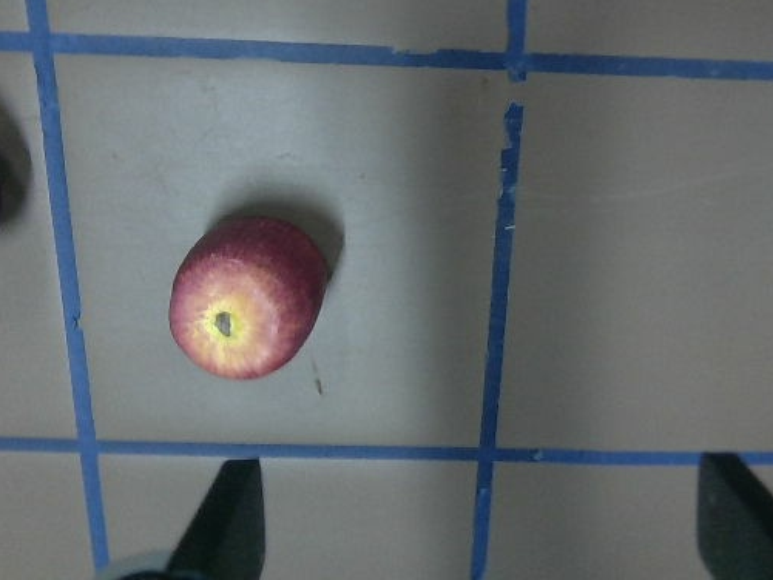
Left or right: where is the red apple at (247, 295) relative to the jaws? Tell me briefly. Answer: For the red apple at (247, 295), it's left.
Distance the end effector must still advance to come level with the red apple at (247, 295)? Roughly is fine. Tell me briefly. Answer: Roughly 0.18 m.
